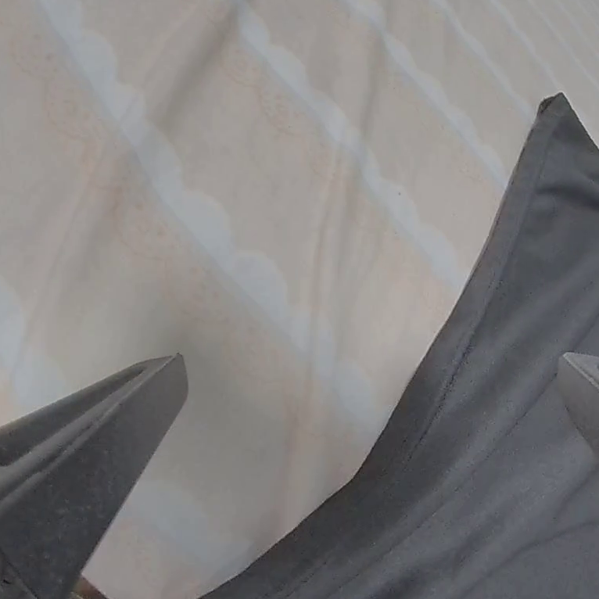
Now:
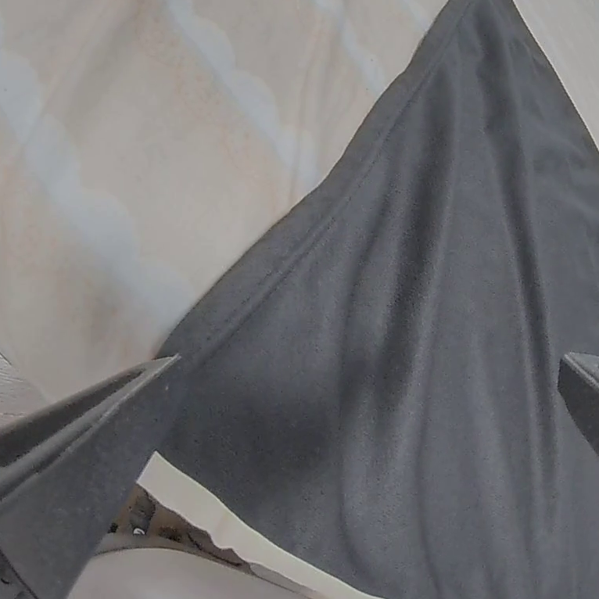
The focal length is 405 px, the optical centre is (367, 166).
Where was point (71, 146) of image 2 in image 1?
[60, 370]
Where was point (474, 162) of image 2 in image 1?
[526, 293]
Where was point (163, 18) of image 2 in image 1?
[147, 202]
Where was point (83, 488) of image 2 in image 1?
on the gripper
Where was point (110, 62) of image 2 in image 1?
[91, 269]
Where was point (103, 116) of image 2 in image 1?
[89, 334]
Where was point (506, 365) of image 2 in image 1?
[561, 513]
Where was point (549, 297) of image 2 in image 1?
out of view
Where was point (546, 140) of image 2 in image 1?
out of view
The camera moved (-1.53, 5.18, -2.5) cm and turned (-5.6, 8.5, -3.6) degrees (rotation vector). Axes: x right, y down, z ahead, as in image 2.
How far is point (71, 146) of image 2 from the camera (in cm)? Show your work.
In image 1: (60, 370)
Lens distortion: too large to triangulate
Depth by eye: about 11.0 cm
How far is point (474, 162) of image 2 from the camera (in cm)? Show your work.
In image 1: (526, 293)
Lens distortion: too large to triangulate
Depth by eye: about 23.5 cm
